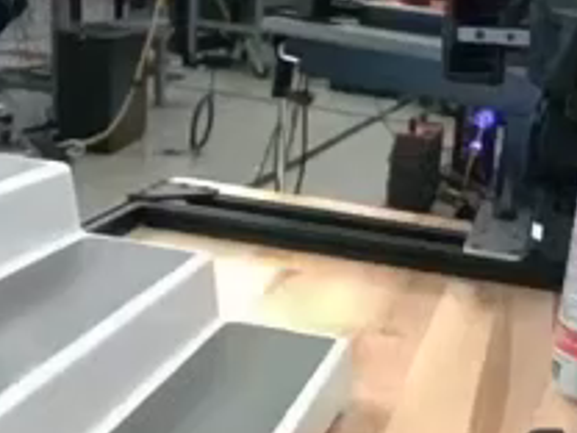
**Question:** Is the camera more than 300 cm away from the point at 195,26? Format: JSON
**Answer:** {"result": true}

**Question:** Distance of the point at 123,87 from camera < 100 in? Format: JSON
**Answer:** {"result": false}

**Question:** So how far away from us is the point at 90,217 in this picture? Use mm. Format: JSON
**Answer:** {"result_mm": 772}

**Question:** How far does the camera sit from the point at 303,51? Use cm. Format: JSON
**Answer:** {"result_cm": 124.6}

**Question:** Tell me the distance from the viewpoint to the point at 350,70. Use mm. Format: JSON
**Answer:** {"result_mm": 1216}

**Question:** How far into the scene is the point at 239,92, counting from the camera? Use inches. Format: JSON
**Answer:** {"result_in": 210.0}

